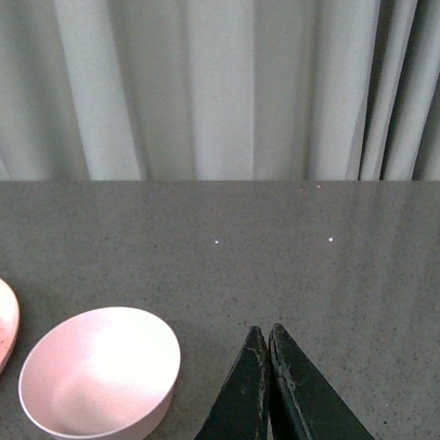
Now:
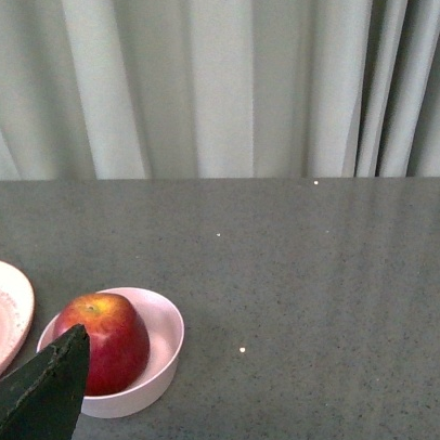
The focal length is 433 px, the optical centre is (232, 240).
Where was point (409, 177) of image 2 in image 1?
[415, 180]
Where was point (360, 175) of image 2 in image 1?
[364, 177]
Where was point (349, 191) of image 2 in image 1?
[353, 195]
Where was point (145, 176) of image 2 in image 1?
[140, 177]
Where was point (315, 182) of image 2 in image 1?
[318, 186]
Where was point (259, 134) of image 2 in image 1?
[260, 136]
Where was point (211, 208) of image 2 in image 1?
[209, 213]
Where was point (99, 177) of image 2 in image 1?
[92, 178]
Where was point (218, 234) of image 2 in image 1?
[216, 241]
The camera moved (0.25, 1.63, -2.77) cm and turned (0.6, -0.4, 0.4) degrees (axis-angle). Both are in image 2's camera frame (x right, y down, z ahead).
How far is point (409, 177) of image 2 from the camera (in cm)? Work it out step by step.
Same point in image 1: (415, 180)
Lens distortion: small
Without the rotation = (415, 180) rotated by (-0.6, 0.4, -0.4) degrees = (418, 183)
Shift in x = 418 - 409 = 9 px, too small to triangulate
Estimated depth ≈ 75.1 cm
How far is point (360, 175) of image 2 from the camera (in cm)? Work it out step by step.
Same point in image 1: (364, 177)
Lens distortion: small
Without the rotation = (364, 177) rotated by (-0.6, 0.4, -0.4) degrees = (367, 181)
Shift in x = 367 - 360 = 7 px, too small to triangulate
Estimated depth ≈ 73.3 cm
